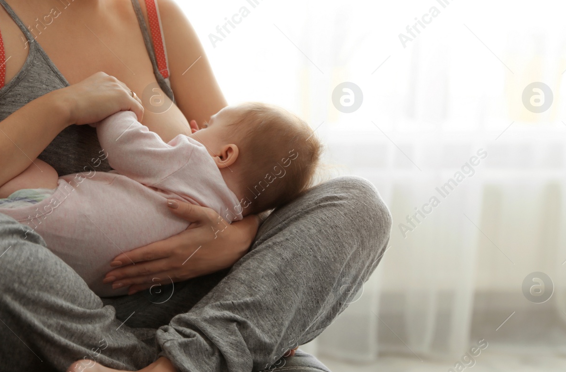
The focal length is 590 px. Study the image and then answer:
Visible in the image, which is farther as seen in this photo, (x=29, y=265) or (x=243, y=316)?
(x=243, y=316)

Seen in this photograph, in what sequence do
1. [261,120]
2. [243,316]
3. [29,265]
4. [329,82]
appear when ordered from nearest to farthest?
[29,265] < [243,316] < [261,120] < [329,82]

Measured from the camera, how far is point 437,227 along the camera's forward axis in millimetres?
2088

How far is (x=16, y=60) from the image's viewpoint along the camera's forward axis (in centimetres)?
95

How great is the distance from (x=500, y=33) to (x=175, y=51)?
1.33 meters

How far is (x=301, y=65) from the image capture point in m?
1.94

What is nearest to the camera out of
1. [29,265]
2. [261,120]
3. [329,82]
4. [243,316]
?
[29,265]

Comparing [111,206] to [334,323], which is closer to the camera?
[111,206]

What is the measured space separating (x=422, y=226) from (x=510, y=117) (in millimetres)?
499

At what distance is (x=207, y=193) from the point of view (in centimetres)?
95

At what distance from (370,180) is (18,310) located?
154 centimetres

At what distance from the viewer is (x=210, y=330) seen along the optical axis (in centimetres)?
77

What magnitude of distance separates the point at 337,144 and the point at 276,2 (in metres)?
0.51

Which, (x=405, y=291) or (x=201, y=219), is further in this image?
(x=405, y=291)

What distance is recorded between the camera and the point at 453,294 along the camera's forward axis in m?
2.12

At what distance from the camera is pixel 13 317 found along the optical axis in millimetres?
649

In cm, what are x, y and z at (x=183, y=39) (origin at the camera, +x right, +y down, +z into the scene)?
(-20, -30, 120)

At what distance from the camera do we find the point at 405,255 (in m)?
2.08

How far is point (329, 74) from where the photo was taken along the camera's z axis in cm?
194

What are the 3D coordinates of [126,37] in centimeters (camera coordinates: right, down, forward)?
(-31, -29, 114)

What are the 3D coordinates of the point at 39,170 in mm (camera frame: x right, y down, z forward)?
(-373, -24, 886)

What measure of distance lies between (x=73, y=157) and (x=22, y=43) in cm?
21

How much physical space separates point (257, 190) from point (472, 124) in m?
1.33
